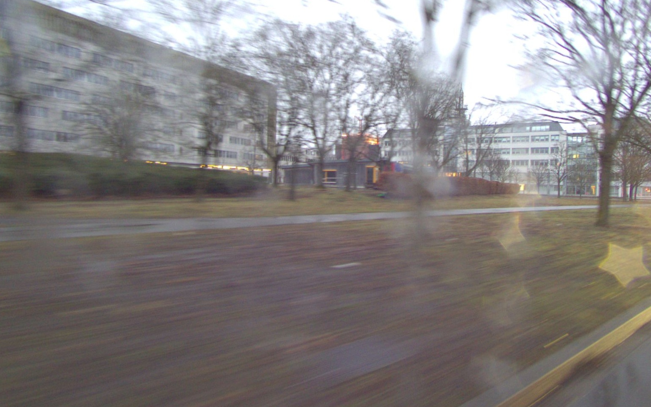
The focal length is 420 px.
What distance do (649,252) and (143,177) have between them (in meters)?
23.1

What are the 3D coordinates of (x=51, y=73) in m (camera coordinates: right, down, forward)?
(-8.46, -3.89, 13.17)

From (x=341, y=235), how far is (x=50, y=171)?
1683 cm

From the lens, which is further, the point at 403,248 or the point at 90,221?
the point at 90,221

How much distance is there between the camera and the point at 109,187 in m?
22.6

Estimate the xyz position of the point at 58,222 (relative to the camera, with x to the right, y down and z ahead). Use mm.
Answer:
(-6886, 463, 11158)

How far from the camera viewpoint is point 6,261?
20.2 ft

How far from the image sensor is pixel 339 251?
776cm

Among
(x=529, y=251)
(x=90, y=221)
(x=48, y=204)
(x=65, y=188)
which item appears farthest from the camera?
(x=65, y=188)

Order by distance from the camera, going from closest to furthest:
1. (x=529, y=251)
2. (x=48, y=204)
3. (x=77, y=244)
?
(x=77, y=244) < (x=529, y=251) < (x=48, y=204)

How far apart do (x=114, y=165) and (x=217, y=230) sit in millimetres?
17201

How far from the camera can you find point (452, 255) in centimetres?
774

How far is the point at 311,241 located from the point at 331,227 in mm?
2439

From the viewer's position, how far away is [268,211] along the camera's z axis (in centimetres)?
1578

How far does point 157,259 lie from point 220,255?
978mm

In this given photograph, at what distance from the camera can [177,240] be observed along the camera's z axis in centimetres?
846

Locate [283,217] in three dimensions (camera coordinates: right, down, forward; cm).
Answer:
(-132, 43, 1333)

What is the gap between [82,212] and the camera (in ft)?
45.8

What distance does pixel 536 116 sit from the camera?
17.0 metres

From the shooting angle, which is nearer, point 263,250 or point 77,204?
point 263,250

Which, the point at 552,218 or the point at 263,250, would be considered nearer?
the point at 263,250

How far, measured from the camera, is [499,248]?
834 centimetres

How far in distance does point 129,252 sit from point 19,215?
786 cm
